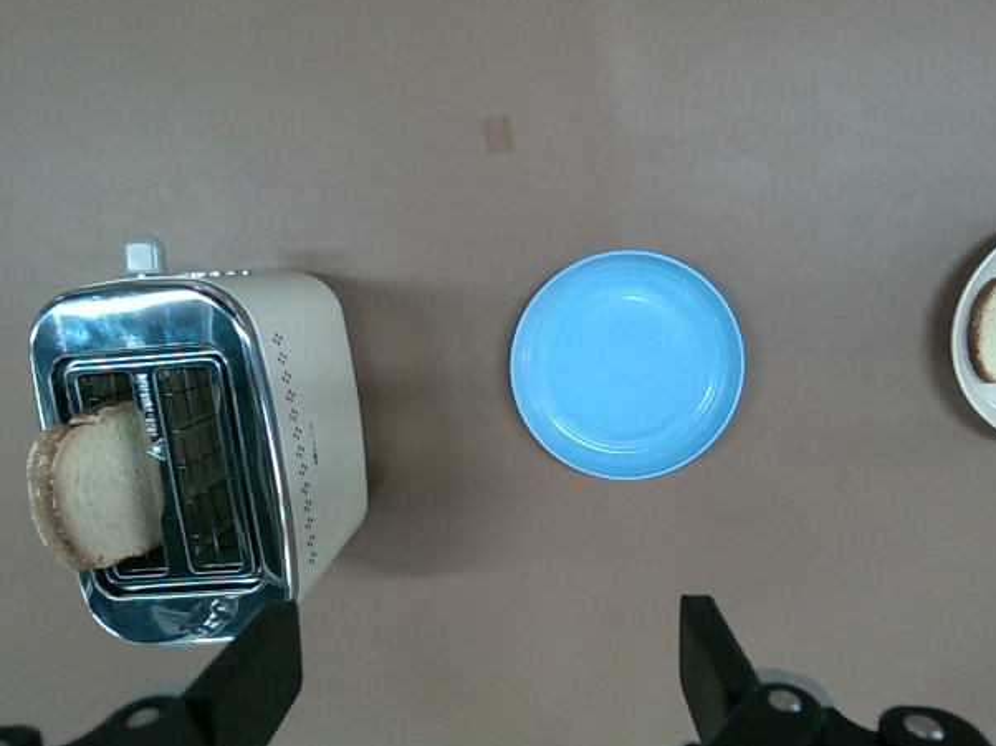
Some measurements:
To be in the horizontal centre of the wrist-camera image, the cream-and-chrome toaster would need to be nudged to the right.
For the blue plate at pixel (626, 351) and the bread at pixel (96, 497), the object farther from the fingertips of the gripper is the blue plate.
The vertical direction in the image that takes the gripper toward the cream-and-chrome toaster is up.
